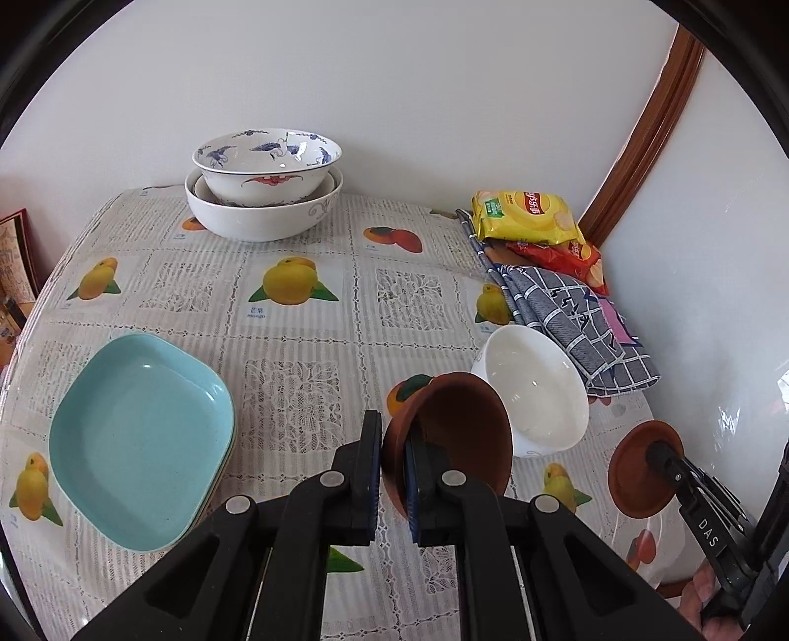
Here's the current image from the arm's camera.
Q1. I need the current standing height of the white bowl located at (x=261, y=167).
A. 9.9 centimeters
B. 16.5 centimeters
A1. A.

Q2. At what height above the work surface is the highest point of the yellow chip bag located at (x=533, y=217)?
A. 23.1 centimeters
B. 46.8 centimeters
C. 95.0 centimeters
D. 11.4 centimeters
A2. D.

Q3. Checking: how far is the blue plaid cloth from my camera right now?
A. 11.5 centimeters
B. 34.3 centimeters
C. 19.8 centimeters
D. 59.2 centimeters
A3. B.

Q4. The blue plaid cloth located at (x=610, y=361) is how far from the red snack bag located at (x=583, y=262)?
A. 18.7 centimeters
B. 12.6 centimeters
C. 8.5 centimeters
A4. A.

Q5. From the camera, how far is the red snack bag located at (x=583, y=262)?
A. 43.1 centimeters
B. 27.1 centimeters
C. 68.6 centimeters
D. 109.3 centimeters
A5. A.

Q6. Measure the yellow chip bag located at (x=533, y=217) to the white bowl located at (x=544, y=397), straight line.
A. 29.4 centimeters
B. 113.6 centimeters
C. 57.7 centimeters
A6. A.

